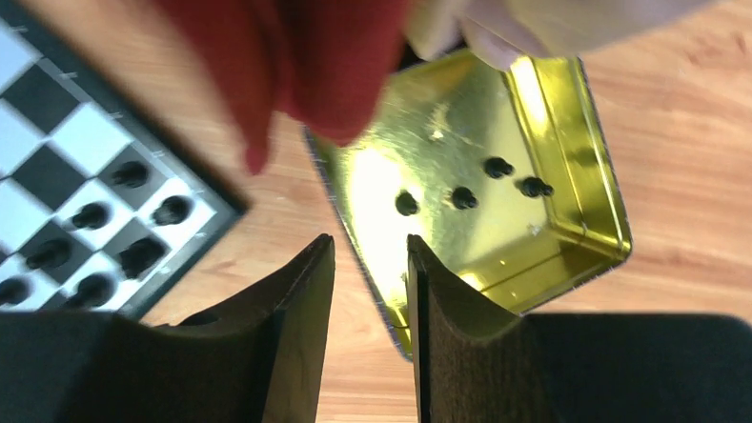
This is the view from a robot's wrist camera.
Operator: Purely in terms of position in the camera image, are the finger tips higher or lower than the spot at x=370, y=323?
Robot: Higher.
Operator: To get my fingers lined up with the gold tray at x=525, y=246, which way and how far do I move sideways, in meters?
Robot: Right 0.112 m.
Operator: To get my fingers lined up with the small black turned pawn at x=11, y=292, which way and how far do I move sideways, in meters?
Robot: Left 0.214 m.
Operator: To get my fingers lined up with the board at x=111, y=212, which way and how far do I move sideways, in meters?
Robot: Left 0.160 m.
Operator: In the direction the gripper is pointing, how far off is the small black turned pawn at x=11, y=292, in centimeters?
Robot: Around 2.7 cm.
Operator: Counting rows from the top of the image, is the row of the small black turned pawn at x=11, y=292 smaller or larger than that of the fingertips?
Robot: Larger.
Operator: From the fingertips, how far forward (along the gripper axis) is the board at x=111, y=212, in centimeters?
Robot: Around 6.6 cm.
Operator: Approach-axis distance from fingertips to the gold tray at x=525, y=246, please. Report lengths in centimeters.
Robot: Around 8.9 cm.
